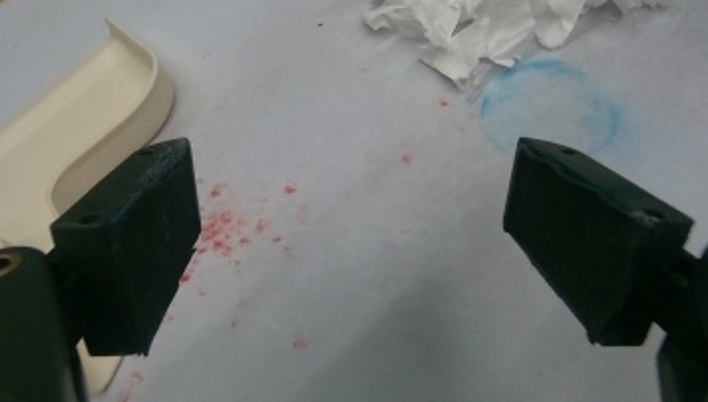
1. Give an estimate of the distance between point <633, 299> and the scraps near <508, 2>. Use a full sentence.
Measured in 3D, the distance from point <633, 299> to the scraps near <508, 2> is 14.0cm.
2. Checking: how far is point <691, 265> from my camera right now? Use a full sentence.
Measured from the camera, point <691, 265> is 7.3cm away.
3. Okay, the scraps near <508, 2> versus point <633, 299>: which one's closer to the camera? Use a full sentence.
Looking at the scraps near <508, 2> and point <633, 299>, the camera sits closer to point <633, 299>.
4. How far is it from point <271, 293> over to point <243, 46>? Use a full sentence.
The distance separating point <271, 293> and point <243, 46> is roughly 13.7cm.
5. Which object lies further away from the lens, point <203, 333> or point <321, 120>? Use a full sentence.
Of the pair point <203, 333> and point <321, 120>, the one farther out is point <321, 120>.
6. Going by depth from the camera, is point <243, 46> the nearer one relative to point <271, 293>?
No
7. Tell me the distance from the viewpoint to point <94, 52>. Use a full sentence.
Seen from the camera, point <94, 52> lies at a depth of 23.9cm.
